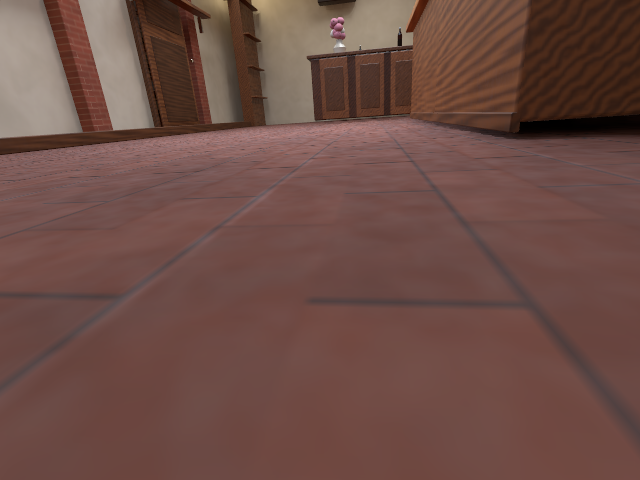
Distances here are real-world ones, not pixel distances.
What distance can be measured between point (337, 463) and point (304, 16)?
8808 mm

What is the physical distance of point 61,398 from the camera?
0.14 meters

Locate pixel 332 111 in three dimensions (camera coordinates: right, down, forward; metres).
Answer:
(0.205, -2.107, 5.415)

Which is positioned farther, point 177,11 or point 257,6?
point 257,6

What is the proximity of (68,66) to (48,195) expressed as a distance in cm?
384.4

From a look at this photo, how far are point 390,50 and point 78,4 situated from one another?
392.6cm

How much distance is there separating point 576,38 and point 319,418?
126.7 cm

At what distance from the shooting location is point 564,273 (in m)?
0.22

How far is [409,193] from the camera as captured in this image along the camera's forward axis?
0.46m

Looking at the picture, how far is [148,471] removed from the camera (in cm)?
11.1

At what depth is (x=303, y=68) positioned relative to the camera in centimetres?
770.4

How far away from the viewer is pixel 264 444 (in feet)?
0.39

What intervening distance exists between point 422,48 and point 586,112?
7.476 feet

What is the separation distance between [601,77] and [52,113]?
4.29 meters

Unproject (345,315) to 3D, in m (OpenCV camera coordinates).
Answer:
(0.015, 0.043, 0.190)

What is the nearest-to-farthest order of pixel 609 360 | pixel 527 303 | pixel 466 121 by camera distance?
pixel 609 360 < pixel 527 303 < pixel 466 121

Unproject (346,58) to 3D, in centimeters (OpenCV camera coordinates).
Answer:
(41.0, -281.0, 511.2)

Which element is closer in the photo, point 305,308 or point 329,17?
point 305,308

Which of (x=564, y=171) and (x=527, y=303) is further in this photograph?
(x=564, y=171)

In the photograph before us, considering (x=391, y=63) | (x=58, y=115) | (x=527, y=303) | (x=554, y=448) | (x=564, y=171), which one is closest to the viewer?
(x=554, y=448)

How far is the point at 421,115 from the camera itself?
291.3 cm

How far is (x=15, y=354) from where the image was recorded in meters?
0.18

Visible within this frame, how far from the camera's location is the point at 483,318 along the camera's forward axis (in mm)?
179
